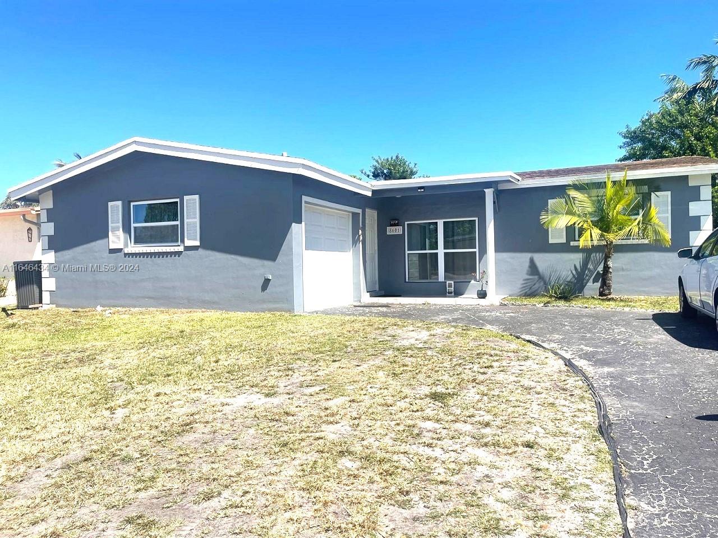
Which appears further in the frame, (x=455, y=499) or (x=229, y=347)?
(x=229, y=347)

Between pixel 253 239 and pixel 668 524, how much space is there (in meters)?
9.41

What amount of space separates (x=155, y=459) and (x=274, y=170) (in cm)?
783

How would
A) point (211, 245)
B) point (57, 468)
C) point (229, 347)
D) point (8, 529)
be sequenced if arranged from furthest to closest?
point (211, 245), point (229, 347), point (57, 468), point (8, 529)

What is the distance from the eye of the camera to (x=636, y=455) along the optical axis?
312 centimetres

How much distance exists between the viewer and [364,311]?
432 inches

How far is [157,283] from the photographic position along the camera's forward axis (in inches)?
467

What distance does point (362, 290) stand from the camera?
1343cm

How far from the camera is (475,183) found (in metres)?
12.3

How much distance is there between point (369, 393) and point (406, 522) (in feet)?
7.05

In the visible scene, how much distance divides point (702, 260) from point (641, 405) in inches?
176

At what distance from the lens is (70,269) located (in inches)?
502

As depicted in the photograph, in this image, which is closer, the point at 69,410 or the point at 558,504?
the point at 558,504

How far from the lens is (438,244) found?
1403 centimetres

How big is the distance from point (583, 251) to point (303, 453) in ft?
37.3

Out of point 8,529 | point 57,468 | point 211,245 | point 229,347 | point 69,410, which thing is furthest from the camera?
point 211,245

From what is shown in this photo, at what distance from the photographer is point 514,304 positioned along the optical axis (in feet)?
38.1

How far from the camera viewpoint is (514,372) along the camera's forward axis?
5.17 meters

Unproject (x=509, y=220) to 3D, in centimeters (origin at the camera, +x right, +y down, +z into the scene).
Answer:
(404, -130, 1329)

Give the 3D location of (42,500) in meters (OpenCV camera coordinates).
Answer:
(-1.77, 1.30, 2.78)

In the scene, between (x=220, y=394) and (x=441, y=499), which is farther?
(x=220, y=394)

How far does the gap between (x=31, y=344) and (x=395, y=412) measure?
652 centimetres

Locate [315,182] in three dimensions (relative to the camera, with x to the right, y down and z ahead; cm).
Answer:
(-99, -197, 1131)
